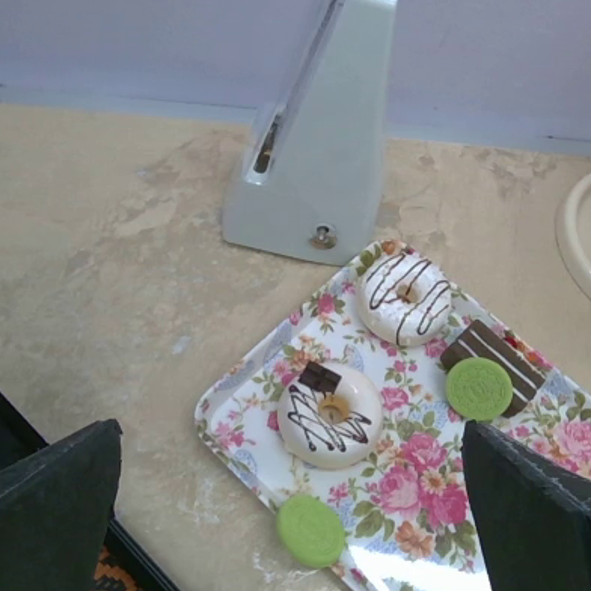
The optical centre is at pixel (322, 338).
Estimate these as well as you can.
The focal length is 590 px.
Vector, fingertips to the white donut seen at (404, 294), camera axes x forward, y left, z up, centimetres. (26.1, -6.6, 5.4)
